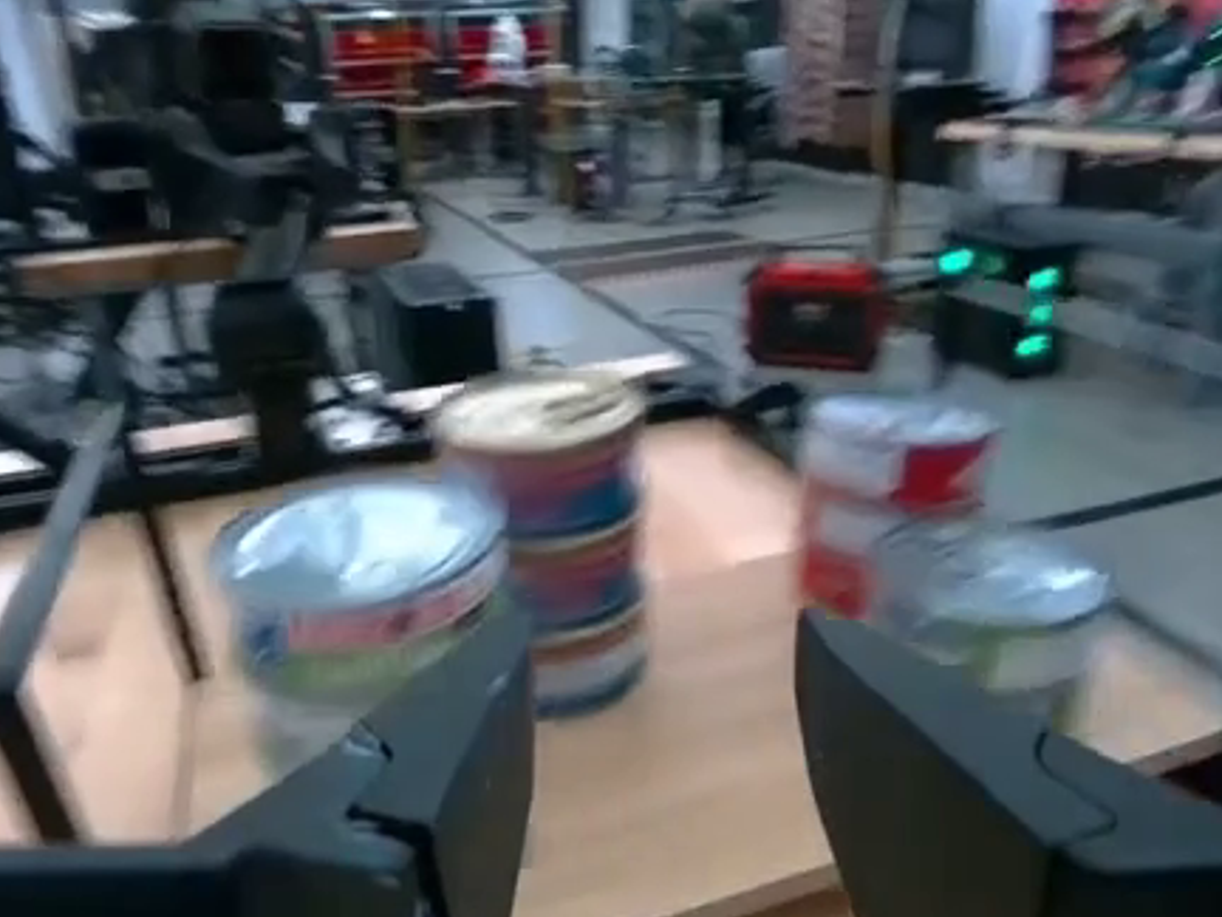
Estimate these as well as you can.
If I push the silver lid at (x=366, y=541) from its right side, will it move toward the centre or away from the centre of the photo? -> Away from the centre
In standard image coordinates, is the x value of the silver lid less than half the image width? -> Yes
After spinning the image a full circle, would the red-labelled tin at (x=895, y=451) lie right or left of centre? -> Right
